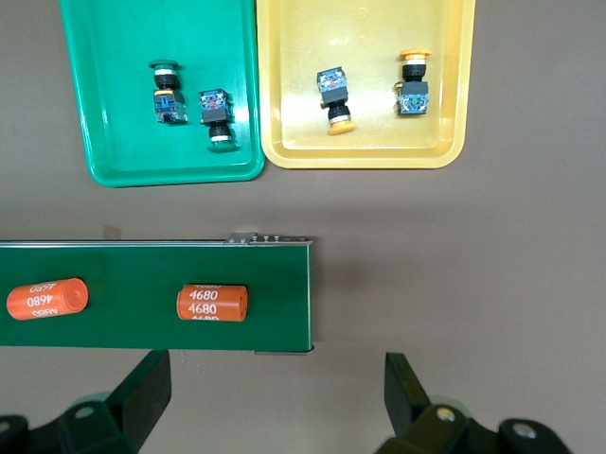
the surface at (186, 279) depth from viewpoint:
49.2 cm
the surface at (319, 38) camera depth:
48.2 cm
nearer item, the surface at (120, 355) vs the surface at (141, 96):
the surface at (141, 96)
